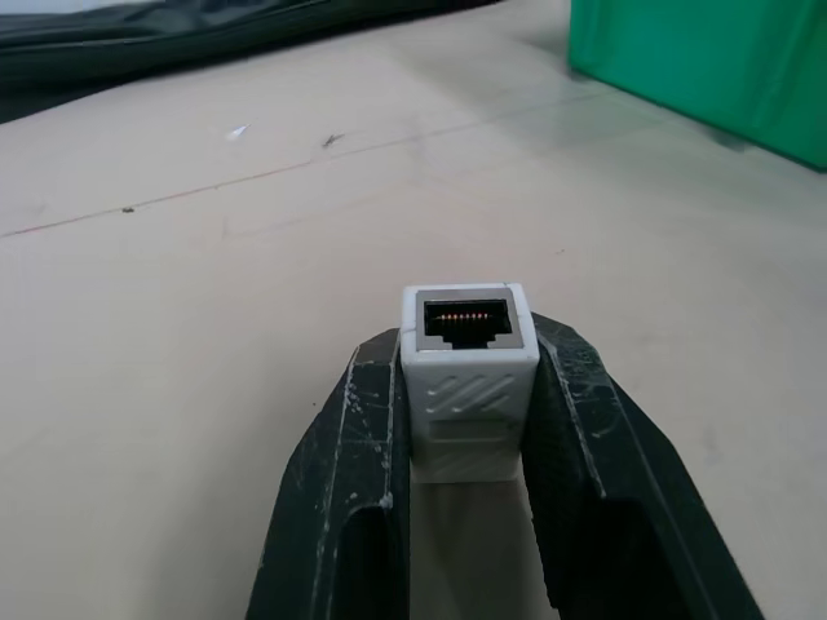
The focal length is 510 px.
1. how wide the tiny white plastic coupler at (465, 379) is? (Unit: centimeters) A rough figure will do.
2 cm
